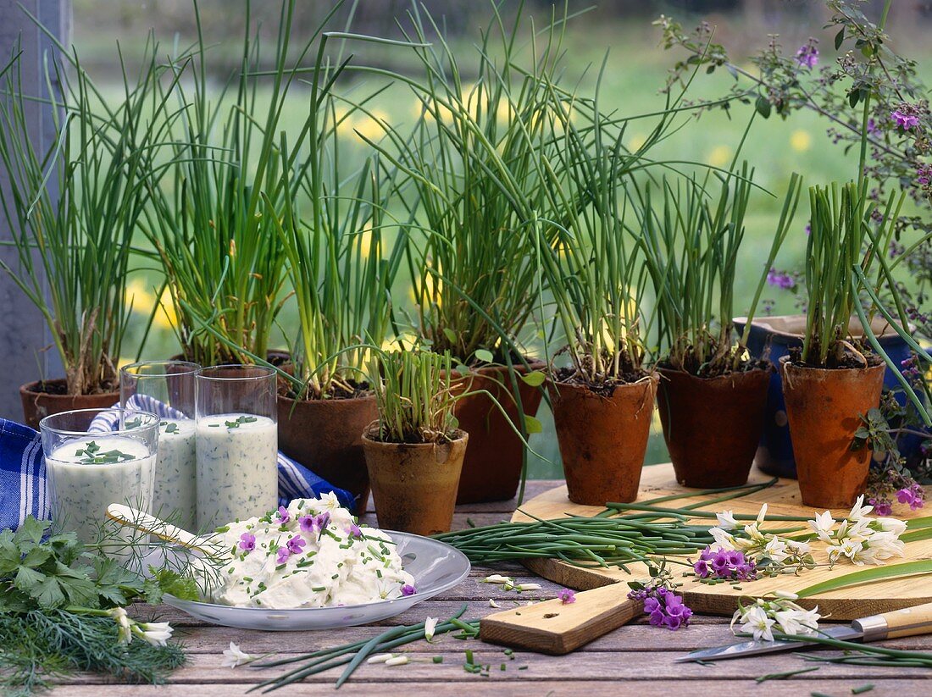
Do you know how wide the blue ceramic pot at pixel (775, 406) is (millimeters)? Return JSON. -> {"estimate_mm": 200}
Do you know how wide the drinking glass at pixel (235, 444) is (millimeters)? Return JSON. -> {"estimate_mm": 65}
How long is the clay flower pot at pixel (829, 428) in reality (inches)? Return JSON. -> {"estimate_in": 4.5}
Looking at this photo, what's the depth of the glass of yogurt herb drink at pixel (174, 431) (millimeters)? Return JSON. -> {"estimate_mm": 1333}
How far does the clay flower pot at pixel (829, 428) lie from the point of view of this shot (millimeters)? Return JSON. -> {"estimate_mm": 1365}
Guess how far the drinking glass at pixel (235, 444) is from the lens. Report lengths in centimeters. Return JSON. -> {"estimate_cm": 131.4}
